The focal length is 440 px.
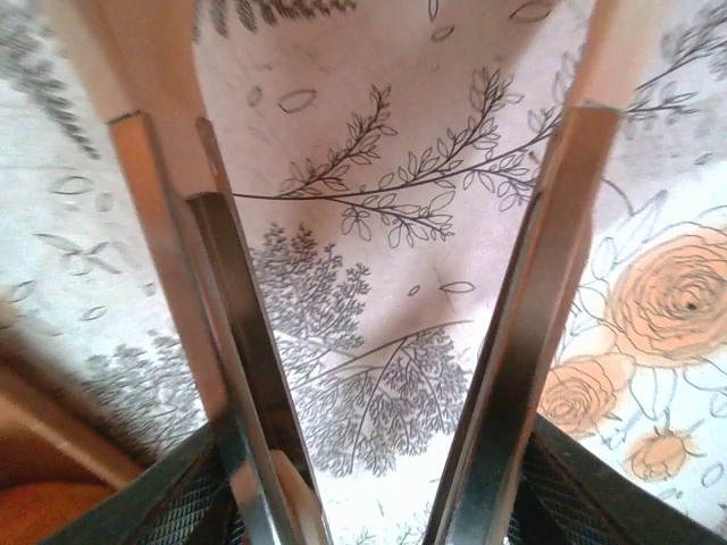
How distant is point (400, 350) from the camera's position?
0.12 meters

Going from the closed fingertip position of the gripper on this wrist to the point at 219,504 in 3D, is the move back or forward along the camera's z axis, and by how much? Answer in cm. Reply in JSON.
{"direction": "back", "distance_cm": 1.7}

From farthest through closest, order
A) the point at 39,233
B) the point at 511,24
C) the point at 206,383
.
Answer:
the point at 39,233 > the point at 511,24 > the point at 206,383

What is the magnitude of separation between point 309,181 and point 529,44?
55 millimetres

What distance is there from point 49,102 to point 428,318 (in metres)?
0.10

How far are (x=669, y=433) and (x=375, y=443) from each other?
90 millimetres

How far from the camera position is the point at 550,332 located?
65mm

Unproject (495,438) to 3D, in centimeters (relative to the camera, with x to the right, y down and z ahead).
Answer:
(2.1, 2.6, 6.9)

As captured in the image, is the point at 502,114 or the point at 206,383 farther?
the point at 502,114

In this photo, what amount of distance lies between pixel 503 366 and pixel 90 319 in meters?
0.11

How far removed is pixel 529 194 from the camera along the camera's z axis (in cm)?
10.4

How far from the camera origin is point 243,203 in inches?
4.20

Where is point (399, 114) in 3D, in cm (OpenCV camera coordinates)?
(0.7, -3.6, 9.7)

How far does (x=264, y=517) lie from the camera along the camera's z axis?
0.07 metres

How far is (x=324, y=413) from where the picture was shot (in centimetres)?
13.3

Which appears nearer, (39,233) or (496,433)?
(496,433)

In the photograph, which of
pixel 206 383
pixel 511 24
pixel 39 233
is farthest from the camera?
pixel 39 233

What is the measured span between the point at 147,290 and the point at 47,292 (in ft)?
0.09

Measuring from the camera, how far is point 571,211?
0.199 feet

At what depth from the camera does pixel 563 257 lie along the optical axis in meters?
0.06

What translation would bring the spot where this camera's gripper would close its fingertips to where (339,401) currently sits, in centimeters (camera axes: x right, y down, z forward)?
(-1.0, 0.5, 3.5)

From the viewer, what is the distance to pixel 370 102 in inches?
3.80

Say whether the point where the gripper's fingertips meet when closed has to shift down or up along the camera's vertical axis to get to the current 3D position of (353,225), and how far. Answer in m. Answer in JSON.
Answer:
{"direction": "up", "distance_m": 0.045}

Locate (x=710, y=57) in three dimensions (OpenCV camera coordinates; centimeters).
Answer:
(7.2, -4.5, 9.1)

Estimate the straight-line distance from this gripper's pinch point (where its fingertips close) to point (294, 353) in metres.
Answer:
0.04

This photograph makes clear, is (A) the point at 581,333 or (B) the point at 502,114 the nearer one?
(B) the point at 502,114

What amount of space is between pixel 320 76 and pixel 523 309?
65mm
